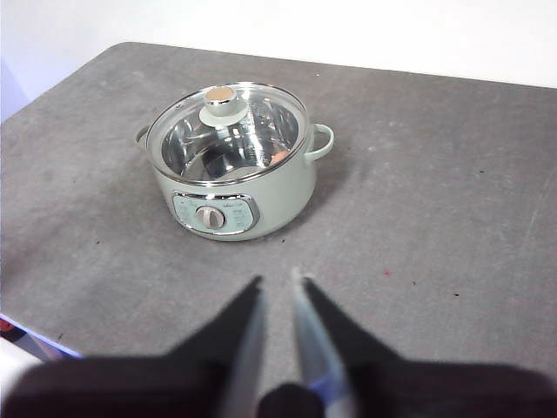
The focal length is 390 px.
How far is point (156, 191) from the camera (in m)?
0.699
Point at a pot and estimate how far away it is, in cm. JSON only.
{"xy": [233, 178], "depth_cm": 50.5}
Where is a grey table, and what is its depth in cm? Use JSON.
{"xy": [419, 209], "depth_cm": 60.8}
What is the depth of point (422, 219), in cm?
59.4
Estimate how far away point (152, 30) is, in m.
1.104
